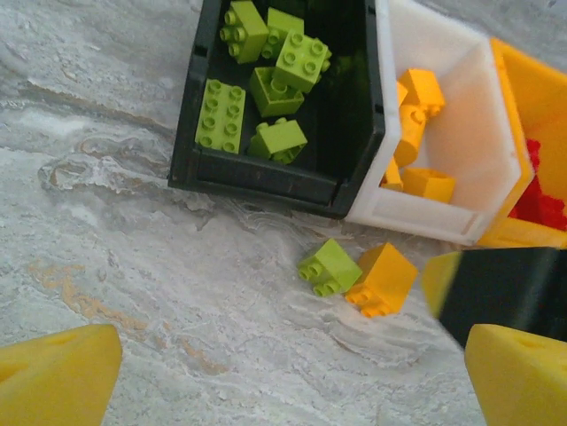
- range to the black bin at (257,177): 22 centimetres.
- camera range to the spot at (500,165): 26 centimetres.
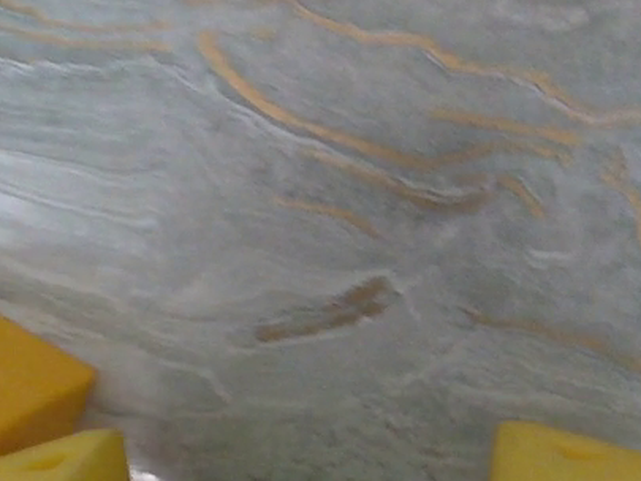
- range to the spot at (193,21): 10 centimetres.
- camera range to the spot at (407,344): 10 centimetres.
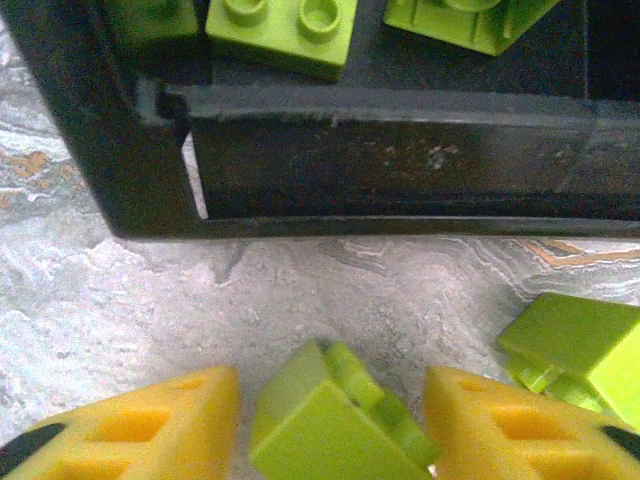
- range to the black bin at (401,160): 6 centimetres.
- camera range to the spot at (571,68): 10 centimetres.
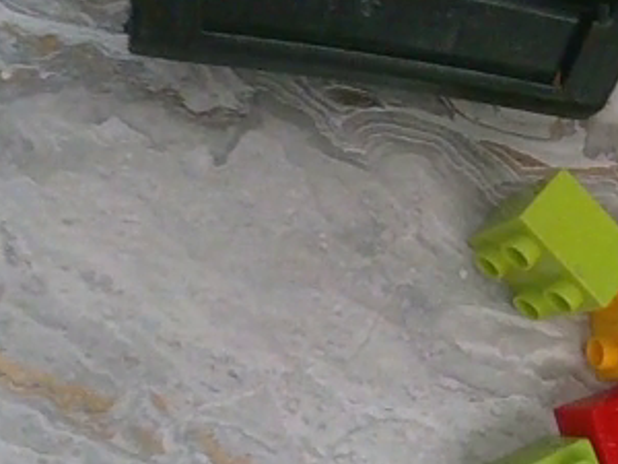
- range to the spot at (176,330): 20 centimetres.
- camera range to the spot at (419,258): 22 centimetres.
